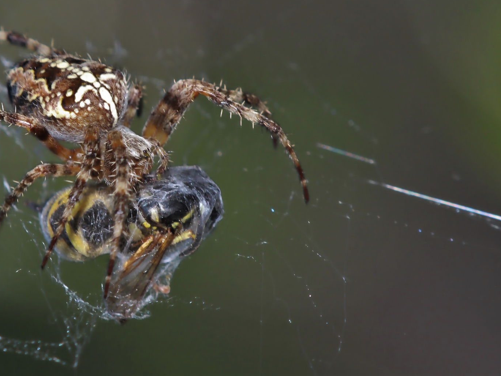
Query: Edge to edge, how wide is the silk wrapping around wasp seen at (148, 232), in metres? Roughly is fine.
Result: ~0.01 metres.
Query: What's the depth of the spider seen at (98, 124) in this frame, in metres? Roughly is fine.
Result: ~0.04 metres.
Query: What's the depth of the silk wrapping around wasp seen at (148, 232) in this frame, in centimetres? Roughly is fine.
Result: ~3 centimetres.
